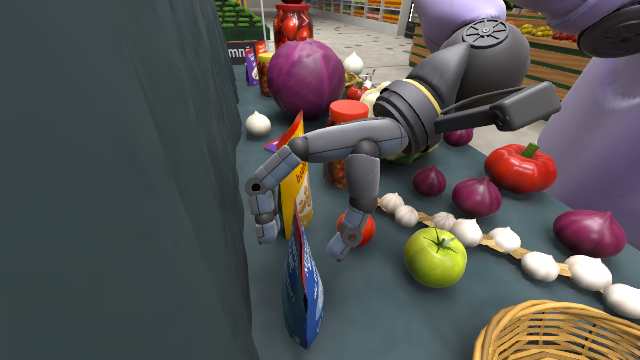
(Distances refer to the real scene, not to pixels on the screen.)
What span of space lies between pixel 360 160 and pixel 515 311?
0.594ft

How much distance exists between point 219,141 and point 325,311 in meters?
0.197

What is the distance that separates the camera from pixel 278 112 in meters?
0.632

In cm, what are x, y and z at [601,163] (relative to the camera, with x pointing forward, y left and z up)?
(40.8, -46.8, 2.7)

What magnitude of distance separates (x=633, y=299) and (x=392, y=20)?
10185mm

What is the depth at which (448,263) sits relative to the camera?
0.230 metres

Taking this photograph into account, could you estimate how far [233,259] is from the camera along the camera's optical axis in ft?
0.639

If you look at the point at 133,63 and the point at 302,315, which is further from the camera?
the point at 302,315

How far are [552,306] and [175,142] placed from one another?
30.1 centimetres

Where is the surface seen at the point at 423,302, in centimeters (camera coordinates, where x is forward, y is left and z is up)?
(24.9, -10.5, -12.4)

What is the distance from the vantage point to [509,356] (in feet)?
0.685

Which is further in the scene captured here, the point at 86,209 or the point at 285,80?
the point at 285,80

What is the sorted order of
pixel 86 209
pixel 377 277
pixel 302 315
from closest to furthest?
pixel 86 209 < pixel 302 315 < pixel 377 277

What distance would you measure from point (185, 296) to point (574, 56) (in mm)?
3725

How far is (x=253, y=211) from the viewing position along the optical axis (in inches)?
7.16

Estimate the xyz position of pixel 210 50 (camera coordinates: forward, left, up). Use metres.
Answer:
(0.353, 0.158, 0.186)

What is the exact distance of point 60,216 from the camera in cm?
3.6

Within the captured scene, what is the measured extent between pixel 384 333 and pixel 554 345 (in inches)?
5.77

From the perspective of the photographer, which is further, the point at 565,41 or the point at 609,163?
the point at 565,41

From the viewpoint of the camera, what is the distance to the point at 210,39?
0.386 meters

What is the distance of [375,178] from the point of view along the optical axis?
0.184m

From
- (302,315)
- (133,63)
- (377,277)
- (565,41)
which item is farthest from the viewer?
(565,41)

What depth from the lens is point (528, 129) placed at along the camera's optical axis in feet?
8.557
